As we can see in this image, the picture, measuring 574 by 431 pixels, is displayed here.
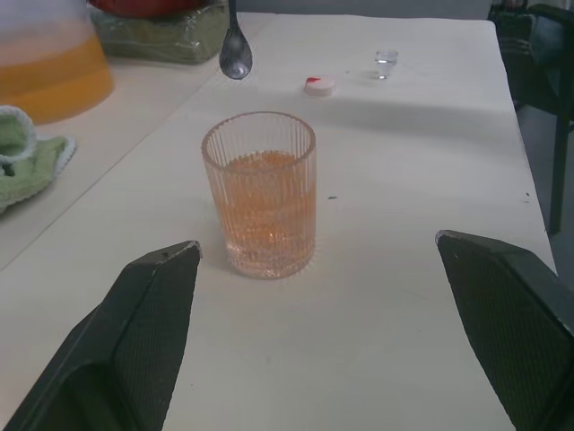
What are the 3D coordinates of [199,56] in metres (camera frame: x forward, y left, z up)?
(0.510, 0.127, 0.231)

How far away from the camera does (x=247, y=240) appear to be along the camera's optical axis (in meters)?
0.221

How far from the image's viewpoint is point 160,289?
0.072 meters

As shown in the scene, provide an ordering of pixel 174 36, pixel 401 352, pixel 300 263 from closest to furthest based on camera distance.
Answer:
pixel 401 352, pixel 300 263, pixel 174 36

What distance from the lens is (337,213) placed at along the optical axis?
0.965ft

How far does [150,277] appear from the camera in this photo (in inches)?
2.76

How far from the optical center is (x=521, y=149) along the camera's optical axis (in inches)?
13.37

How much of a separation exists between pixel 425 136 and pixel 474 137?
49mm

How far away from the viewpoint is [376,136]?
14.56 inches

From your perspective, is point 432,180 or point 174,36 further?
point 174,36

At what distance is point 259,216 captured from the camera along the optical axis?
0.207 m

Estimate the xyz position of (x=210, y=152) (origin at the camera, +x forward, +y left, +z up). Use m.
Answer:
(0.216, 0.047, 0.038)

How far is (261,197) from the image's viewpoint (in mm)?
199

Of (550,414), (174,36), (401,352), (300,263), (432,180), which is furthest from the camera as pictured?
(174,36)

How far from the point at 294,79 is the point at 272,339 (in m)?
0.369

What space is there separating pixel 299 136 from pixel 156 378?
0.184 metres

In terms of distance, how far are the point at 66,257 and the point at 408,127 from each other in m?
0.347

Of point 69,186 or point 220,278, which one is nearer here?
point 220,278

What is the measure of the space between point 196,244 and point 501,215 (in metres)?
0.268

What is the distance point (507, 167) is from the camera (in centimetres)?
32.1

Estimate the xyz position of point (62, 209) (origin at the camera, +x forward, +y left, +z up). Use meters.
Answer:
(0.320, 0.205, 0.005)

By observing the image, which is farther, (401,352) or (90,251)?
(90,251)

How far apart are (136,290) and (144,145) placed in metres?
0.361
